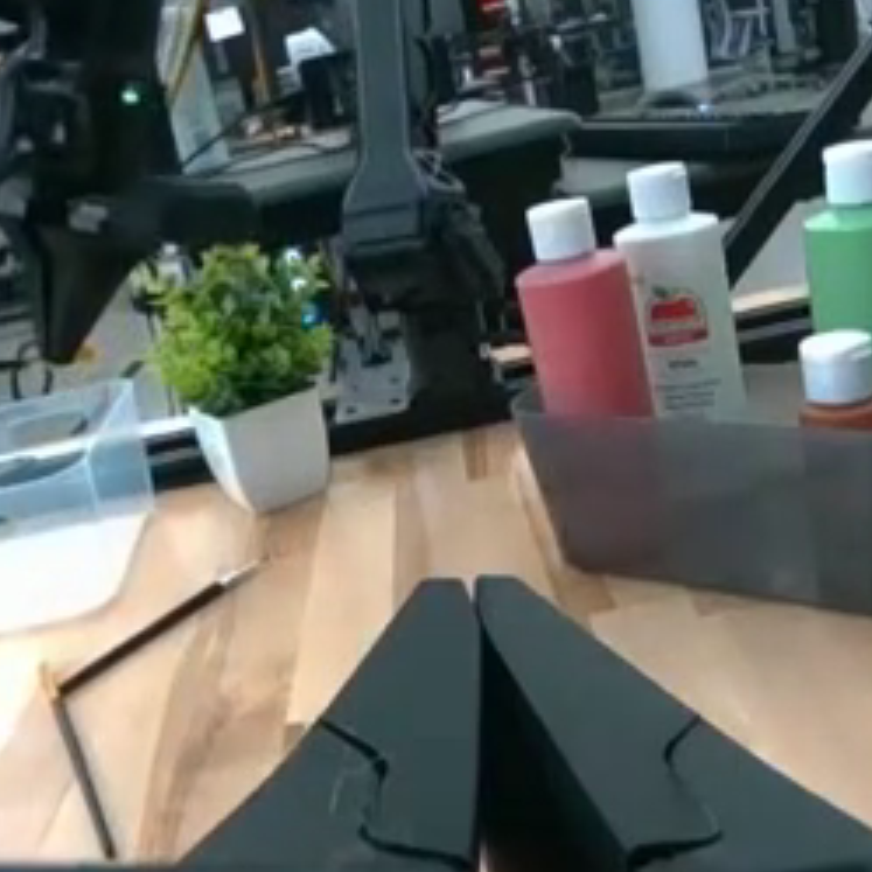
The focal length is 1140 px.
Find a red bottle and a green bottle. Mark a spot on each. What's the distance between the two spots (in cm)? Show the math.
Red bottle: at (579, 306), depth ≈ 50.1 cm
Green bottle: at (866, 236), depth ≈ 45.9 cm
Offset across the image ≈ 11.2 cm
Depth offset = 50.1 - 45.9 = 4.2 cm
Straight-line distance = sqrt(offset across the image^2 + depth offset^2) = sqrt(11.2^2 + 4.2^2) = 12.0 cm
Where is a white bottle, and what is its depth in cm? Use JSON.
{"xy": [674, 243], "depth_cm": 52.8}
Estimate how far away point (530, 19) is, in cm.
419.8
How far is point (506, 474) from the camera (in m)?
0.669
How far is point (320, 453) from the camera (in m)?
0.704
